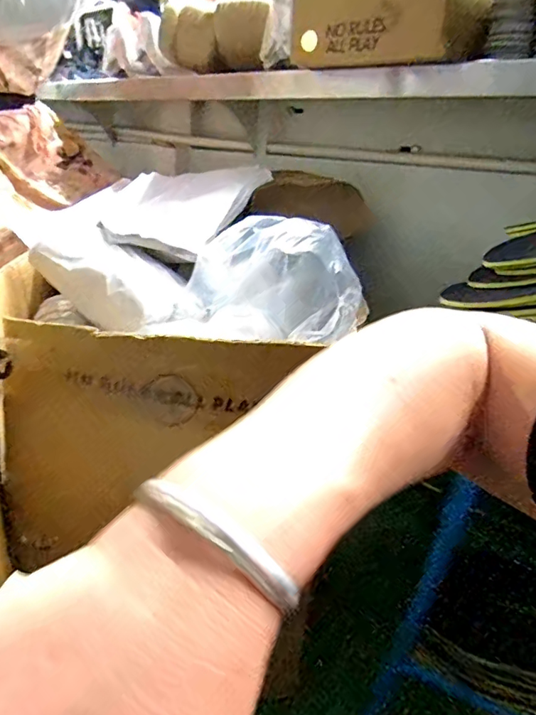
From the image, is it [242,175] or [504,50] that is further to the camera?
[242,175]

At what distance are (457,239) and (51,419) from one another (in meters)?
0.779

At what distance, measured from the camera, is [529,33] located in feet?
1.940

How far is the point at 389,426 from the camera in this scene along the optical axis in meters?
0.175

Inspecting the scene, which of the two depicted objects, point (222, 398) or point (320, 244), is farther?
point (320, 244)

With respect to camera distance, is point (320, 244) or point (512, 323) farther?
point (320, 244)

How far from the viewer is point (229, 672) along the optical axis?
118mm

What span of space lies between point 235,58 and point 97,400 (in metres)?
0.688

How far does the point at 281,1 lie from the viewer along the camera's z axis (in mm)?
733

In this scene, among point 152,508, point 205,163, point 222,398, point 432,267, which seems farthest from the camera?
point 205,163

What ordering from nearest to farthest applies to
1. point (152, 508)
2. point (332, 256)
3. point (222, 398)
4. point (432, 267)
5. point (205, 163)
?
point (152, 508) → point (222, 398) → point (332, 256) → point (432, 267) → point (205, 163)

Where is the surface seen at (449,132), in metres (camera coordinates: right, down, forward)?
(0.288, -0.359, 0.791)

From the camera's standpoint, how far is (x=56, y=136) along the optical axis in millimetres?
1030

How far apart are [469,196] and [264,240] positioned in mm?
471

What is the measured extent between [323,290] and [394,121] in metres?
0.502

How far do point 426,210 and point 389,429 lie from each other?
825 mm

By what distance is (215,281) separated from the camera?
60.0 centimetres

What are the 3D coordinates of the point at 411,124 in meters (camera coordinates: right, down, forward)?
(0.240, -0.391, 0.828)

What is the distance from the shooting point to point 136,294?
57.9cm

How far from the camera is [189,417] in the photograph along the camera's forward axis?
0.459 metres

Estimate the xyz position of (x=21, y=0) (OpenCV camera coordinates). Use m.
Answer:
(-0.293, -0.424, 0.558)

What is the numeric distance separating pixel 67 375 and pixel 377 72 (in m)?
0.567

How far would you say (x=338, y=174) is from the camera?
3.303ft
